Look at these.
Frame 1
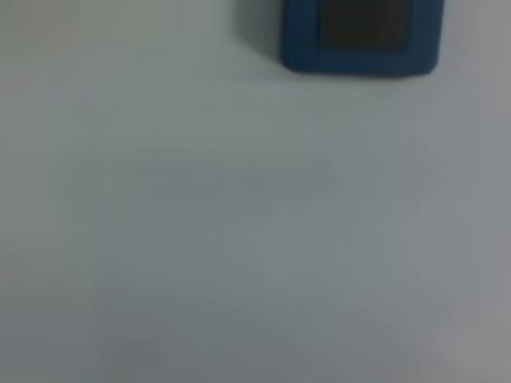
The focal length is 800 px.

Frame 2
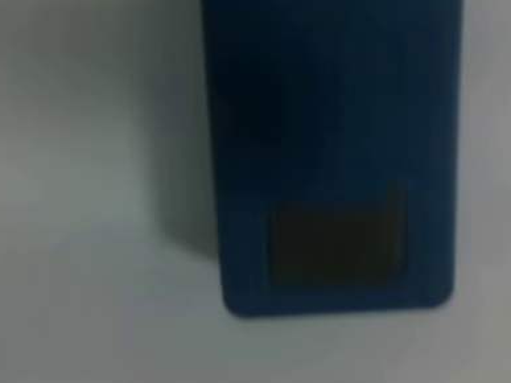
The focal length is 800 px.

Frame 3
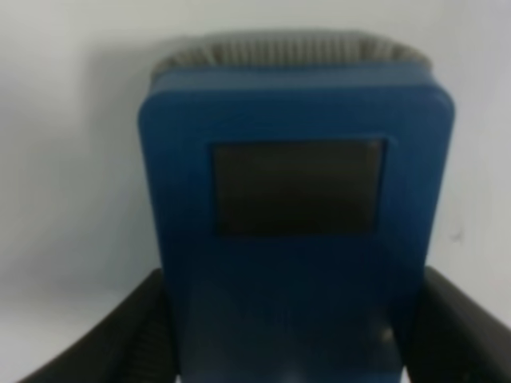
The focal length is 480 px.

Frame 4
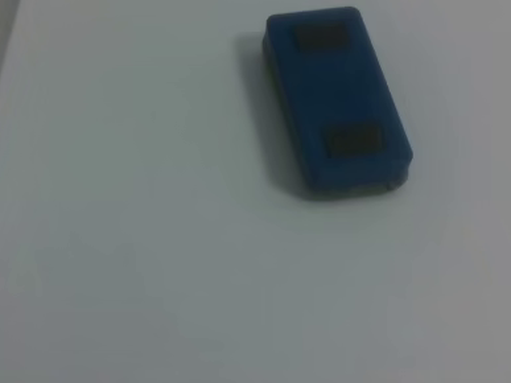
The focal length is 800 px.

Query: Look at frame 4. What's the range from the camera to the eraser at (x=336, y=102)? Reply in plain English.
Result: The estimated depth of the eraser at (x=336, y=102) from the camera is 43.2 centimetres.
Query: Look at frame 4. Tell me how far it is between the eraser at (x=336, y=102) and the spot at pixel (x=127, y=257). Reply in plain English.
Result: The vector from the eraser at (x=336, y=102) to the spot at pixel (x=127, y=257) has a length of 13.8 centimetres.
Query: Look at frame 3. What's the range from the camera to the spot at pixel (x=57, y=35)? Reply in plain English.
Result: The depth of the spot at pixel (x=57, y=35) is 10.4 centimetres.
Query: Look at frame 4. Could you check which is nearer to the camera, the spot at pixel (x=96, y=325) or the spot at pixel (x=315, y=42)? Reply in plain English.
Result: Of the spot at pixel (x=96, y=325) and the spot at pixel (x=315, y=42), the shallower in depth is the spot at pixel (x=96, y=325).
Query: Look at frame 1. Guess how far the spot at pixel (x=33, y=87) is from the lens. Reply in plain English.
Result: The z-distance from the camera to the spot at pixel (x=33, y=87) is 29.8 centimetres.
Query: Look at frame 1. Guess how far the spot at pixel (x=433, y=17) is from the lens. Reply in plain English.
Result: The range from the camera to the spot at pixel (x=433, y=17) is 28.0 centimetres.
